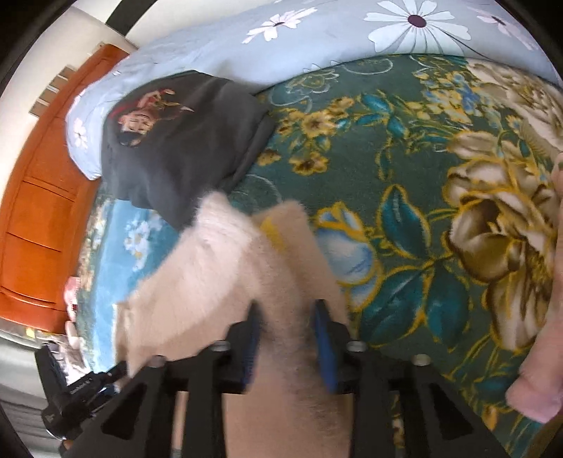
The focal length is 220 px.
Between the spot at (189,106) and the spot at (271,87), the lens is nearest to the spot at (189,106).
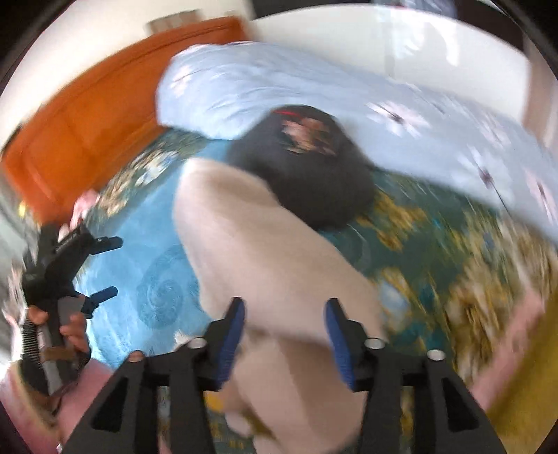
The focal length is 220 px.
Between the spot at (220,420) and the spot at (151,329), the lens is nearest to the spot at (220,420).
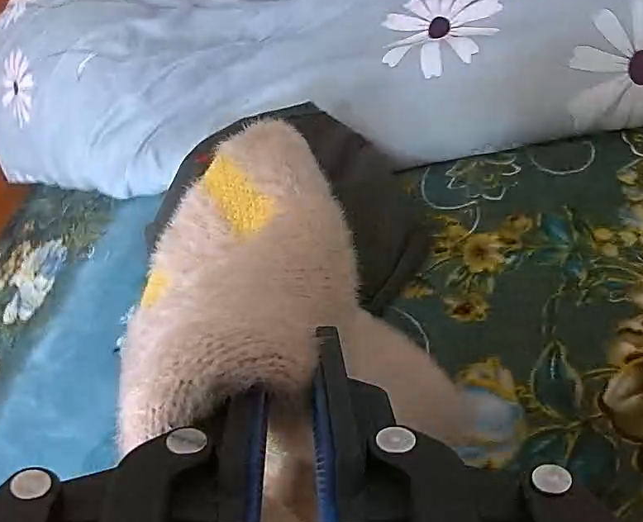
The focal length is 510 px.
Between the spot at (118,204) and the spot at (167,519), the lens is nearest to the spot at (167,519).
